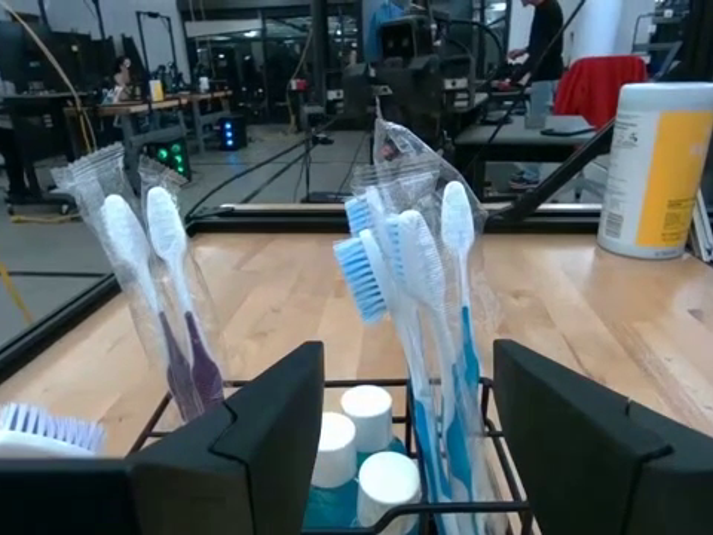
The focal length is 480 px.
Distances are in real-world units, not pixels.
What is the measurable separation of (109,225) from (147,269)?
0.024 m

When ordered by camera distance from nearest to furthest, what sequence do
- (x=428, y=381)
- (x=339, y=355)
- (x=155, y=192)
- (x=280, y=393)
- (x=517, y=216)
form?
(x=280, y=393) < (x=428, y=381) < (x=155, y=192) < (x=339, y=355) < (x=517, y=216)

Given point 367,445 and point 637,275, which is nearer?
point 367,445

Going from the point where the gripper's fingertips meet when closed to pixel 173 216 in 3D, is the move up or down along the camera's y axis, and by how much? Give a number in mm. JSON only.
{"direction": "up", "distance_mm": 42}

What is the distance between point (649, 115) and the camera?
1.851 ft

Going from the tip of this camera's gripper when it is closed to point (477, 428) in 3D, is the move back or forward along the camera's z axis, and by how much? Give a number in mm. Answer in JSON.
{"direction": "forward", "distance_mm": 62}

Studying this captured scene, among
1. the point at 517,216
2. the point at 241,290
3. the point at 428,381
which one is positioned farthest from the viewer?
the point at 517,216

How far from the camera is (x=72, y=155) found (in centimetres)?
430.3

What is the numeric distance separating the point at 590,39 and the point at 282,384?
241.93 inches

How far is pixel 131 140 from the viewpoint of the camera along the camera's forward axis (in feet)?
14.796

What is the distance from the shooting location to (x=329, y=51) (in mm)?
1312

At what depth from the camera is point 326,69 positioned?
1.320m

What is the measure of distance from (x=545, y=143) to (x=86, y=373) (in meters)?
1.116

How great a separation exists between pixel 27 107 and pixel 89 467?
4.973 metres

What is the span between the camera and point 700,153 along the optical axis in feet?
1.879

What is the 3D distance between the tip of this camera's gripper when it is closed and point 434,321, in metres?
0.050

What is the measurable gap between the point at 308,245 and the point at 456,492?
55.9 cm

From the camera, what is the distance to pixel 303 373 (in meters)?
0.086

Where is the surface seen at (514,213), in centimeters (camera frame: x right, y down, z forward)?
(24.0, -8.2, 73.0)

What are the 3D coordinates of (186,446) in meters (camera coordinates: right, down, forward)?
(-0.022, 0.023, 0.061)

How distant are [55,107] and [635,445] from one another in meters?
4.975

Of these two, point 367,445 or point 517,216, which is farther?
point 517,216

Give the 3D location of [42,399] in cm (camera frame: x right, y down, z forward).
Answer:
(-25.2, 10.6, 38.3)

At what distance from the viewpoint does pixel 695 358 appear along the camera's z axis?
0.410 meters

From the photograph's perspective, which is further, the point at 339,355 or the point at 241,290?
the point at 241,290

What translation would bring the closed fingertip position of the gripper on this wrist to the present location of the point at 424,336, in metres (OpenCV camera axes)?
(0.012, 0.003, 0.054)

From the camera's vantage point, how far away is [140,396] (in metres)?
0.384
